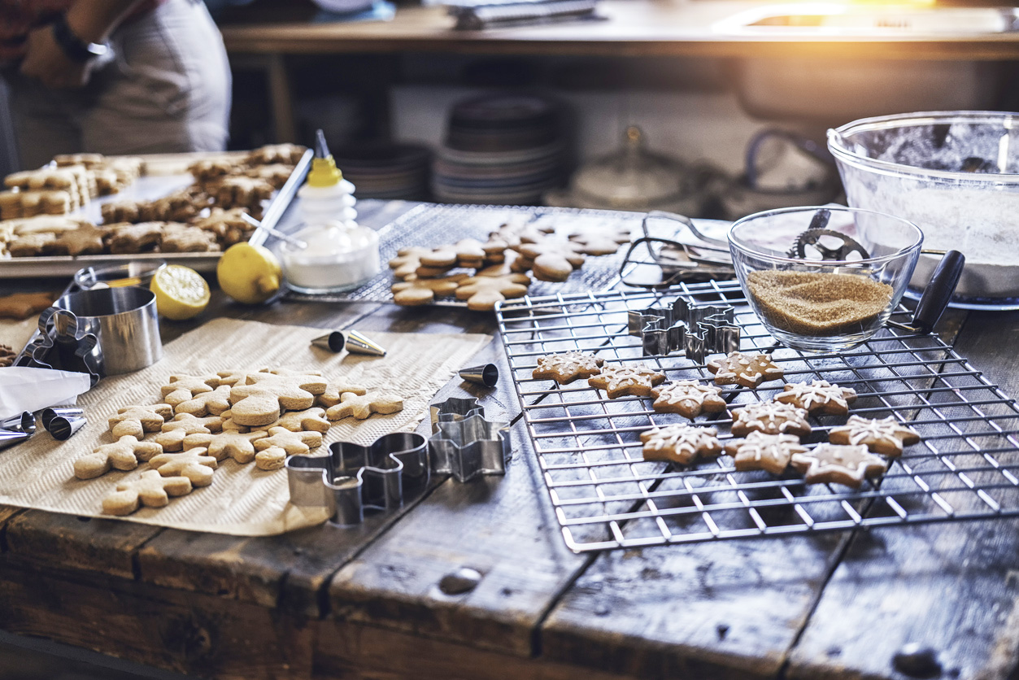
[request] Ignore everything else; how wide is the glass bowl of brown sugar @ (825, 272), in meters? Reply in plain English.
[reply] Width-wise, the glass bowl of brown sugar @ (825, 272) comes in at 0.138 m.
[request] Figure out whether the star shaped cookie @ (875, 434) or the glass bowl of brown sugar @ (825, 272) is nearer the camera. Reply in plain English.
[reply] In the depth comparison of the glass bowl of brown sugar @ (825, 272) and the star shaped cookie @ (875, 434), the closer one is the star shaped cookie.
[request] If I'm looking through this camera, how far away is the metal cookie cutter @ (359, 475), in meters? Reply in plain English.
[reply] The metal cookie cutter @ (359, 475) appears at a camera distance of 0.900 m.
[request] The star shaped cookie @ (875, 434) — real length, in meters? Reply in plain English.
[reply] The span of the star shaped cookie @ (875, 434) along its longest direction is 0.061 m.
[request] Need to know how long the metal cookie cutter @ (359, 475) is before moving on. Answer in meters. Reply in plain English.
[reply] The overall length of the metal cookie cutter @ (359, 475) works out to 0.093 m.
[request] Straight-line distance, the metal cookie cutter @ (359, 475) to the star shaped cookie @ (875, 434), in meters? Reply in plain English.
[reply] The segment joining the metal cookie cutter @ (359, 475) and the star shaped cookie @ (875, 434) has a length of 0.343 m.
